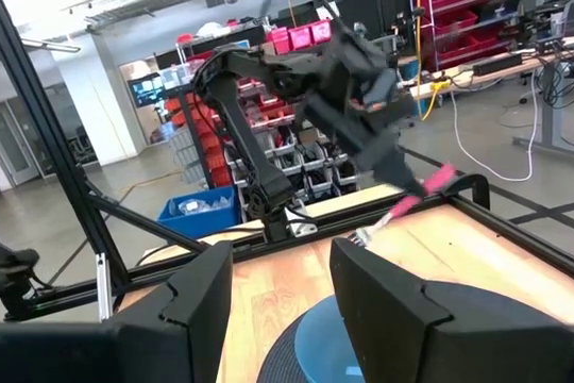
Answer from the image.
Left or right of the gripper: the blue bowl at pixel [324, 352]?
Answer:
right
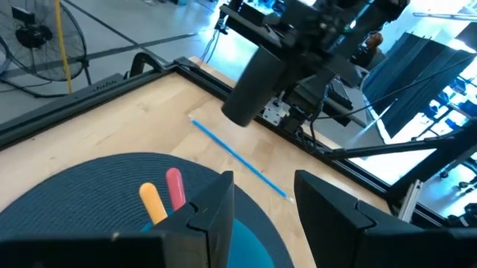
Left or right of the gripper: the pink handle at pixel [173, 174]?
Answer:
left
